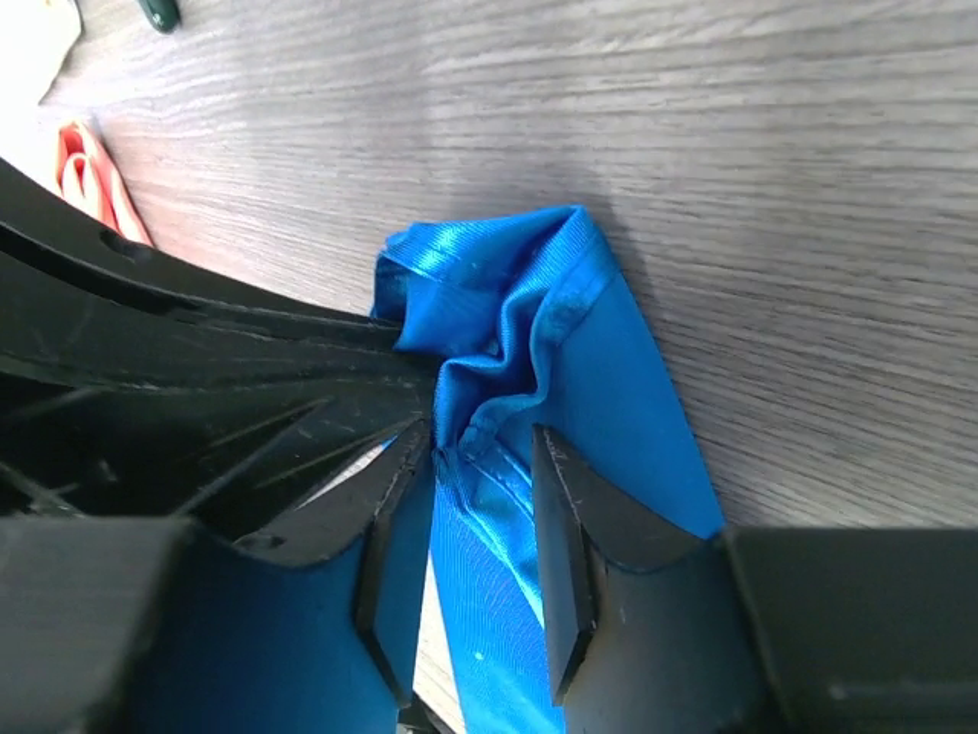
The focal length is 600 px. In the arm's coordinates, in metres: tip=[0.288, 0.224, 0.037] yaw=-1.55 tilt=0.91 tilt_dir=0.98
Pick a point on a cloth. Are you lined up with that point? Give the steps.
Cloth: pixel (521, 298)
Spot straight below the gripper: (479, 438)
Gap right in the image ≈ 0.009 m
Gap up in the image ≈ 0.037 m
Image right, in the arm's axes = (cos(yaw), sin(yaw)) = (cos(-1.55), sin(-1.55)) = (0.021, -1.000)
Image up, in the arm's axes = (-sin(yaw), cos(yaw)) = (1.000, 0.021)
Move = gap right × image right + gap up × image up = 0.009 × (0.021, -1.000) + 0.037 × (1.000, 0.021) = (0.037, -0.008) m
New position = tip + move = (0.288, 0.224) + (0.037, -0.008) = (0.325, 0.216) m
Distance to move = √(0.037² + (-0.008)²) = 0.038 m
Lined up (within 0.02 m)? 0.038 ≥ 0.02, so no
